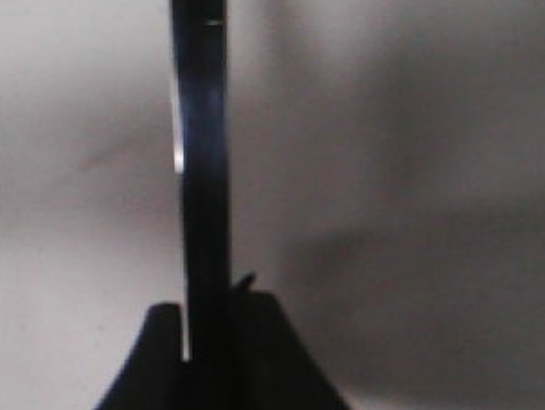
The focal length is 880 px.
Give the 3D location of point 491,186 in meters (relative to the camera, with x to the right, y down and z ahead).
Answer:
(0.029, -0.003, 0.122)

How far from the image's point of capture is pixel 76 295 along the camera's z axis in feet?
0.449

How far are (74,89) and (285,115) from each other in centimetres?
3.1

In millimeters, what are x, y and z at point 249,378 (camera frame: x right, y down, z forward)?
(-2, 18, 93)

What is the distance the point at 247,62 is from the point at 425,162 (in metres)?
0.028

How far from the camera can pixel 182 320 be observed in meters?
0.108

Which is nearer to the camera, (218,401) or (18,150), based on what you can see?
(218,401)

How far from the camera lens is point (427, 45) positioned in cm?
11.7

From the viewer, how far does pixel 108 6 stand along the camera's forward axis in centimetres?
12.2

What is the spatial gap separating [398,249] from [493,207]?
0.046 ft

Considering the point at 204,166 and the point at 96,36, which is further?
the point at 96,36

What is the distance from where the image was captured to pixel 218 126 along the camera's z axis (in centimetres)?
10.1

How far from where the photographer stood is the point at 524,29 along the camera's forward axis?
4.50 inches

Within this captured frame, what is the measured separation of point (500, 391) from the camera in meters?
0.131

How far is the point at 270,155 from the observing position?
126 mm

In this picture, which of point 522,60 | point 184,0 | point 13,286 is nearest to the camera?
point 184,0

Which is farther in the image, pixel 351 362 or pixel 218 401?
pixel 351 362

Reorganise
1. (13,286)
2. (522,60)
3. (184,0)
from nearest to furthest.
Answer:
(184,0) < (522,60) < (13,286)

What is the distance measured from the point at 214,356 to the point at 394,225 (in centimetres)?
3.8

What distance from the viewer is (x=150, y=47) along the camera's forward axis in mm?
123

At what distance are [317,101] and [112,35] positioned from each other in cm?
3.1

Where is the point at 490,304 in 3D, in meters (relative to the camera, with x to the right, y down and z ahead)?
(0.030, 0.013, 0.127)
